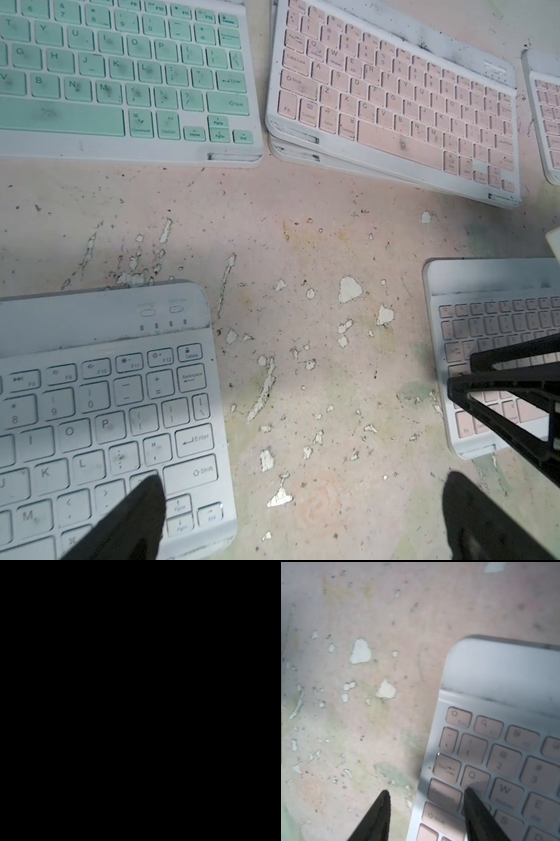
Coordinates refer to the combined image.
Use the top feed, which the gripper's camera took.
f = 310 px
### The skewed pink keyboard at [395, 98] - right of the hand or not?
yes

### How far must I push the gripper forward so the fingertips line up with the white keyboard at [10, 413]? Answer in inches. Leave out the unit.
2.3

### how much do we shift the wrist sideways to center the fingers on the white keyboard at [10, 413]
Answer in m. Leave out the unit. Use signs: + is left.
0.156

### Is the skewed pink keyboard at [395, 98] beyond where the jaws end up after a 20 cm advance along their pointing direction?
yes

